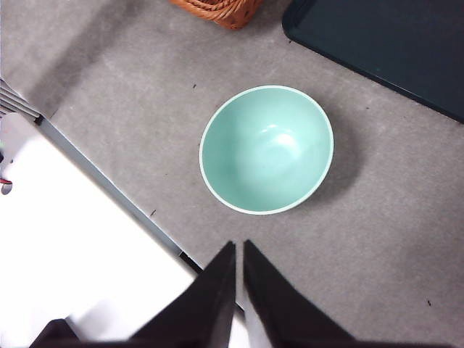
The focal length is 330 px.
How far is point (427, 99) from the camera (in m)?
0.30
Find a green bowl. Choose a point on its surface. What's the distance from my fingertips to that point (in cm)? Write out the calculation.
Where the fingertips would meet: pixel (240, 251), depth ≈ 12.3 cm
Green bowl: pixel (266, 150), depth ≈ 34.0 cm
Forward = object depth - fingertip depth = 34.0 - 12.3 = 21.7 cm
Right of the fingertips ≈ 2.9 cm
Down from the fingertips ≈ -5.3 cm
Distance = √(forward² + right² + down²) = √(21.7² + 2.9² + (-5.3)²) = 22.5 cm
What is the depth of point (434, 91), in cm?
30.3
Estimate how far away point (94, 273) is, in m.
0.36
